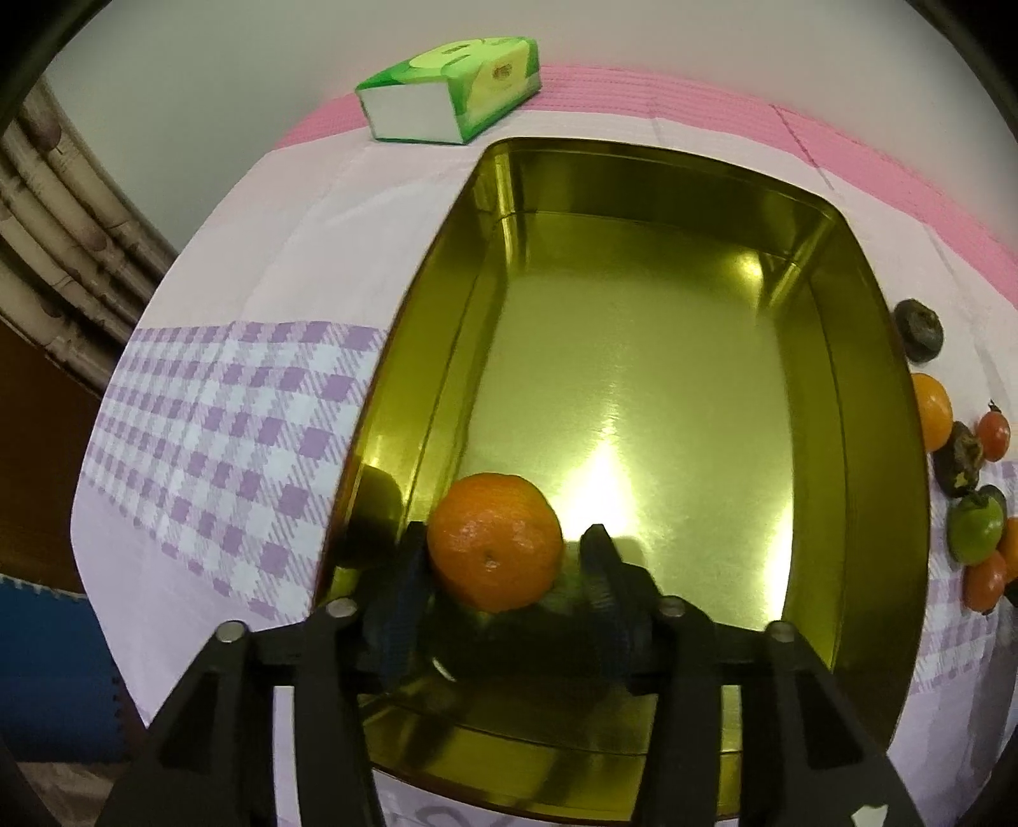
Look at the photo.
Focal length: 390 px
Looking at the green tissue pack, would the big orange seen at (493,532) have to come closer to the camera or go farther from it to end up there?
farther

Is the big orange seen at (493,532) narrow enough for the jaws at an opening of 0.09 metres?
yes

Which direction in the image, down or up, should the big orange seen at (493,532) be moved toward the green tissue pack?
up

